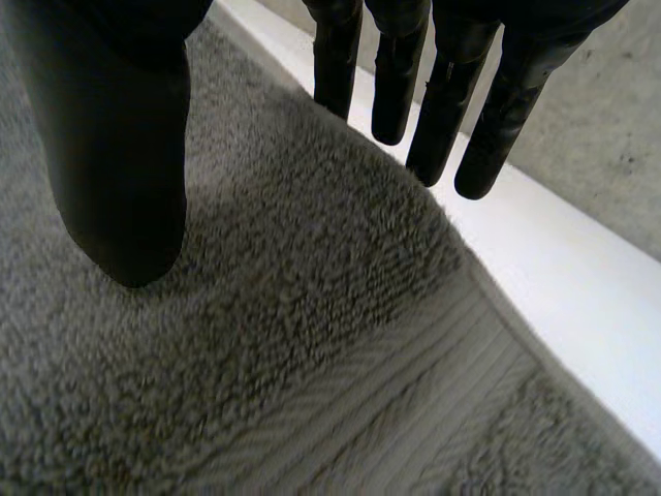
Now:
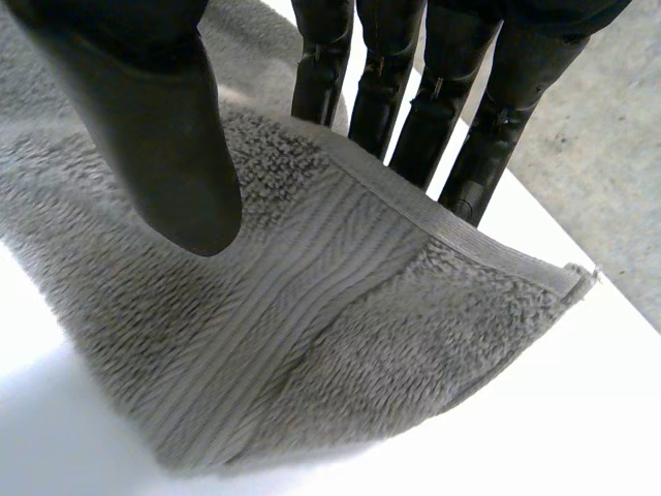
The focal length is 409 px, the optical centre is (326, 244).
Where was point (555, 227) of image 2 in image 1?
[648, 260]
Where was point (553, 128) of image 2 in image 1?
[614, 149]
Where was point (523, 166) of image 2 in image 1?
[588, 197]
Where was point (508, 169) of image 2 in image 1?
[571, 204]
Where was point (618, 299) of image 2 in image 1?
out of view
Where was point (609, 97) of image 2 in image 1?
out of view
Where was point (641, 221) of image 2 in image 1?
out of view
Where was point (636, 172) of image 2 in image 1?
out of view
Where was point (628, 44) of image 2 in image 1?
out of view
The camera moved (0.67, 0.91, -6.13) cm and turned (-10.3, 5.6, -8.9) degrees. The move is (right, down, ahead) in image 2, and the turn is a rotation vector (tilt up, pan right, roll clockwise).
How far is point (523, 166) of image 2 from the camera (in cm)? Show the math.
In image 1: (588, 197)
Lens distortion: small
Corrected for the turn = (588, 197) rotated by (10.3, -5.6, 8.9) degrees = (551, 163)
Shift in x = 551 - 523 = 28 px
Pixels from centre = 551 - 326 = 225 px
Depth = (focal length * move right - pixels from centre * move ahead) / shift = (409 * 0.67 - 225 * (-6.13)) / 28 = (274.03 - (-1379.25)) / 28 = 1653.28 / 28 = 59.0 cm
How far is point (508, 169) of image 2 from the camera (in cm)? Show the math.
In image 1: (571, 204)
Lens distortion: small
Corrected for the turn = (571, 204) rotated by (10.3, -5.6, 8.9) degrees = (534, 167)
Shift in x = 534 - 508 = 26 px
Pixels from centre = 534 - 326 = 208 px
Depth = (focal length * move right - pixels from centre * move ahead) / shift = (409 * 0.67 - 208 * (-6.13)) / 26 = (274.03 - (-1275.04)) / 26 = 1549.07 / 26 = 59.6 cm
